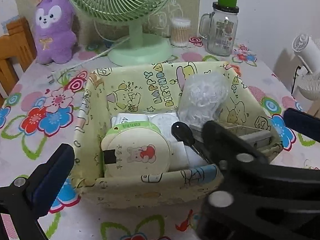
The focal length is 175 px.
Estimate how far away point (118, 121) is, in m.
0.240
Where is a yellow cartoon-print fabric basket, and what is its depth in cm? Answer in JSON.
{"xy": [144, 184], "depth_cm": 11.2}
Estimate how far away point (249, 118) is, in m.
0.176
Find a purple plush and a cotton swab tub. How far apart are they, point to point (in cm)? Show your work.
Purple plush: at (53, 28), depth ≈ 39.0 cm
Cotton swab tub: at (180, 33), depth ≈ 45.6 cm
Difference in the image plane ≈ 34.1 cm
Depth difference = 45.6 − 39.0 = 6.6 cm
Distance = √(difference in the image plane² + depth difference²) = √(34.1² + 6.6²) = 34.7 cm
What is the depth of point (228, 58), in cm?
43.3
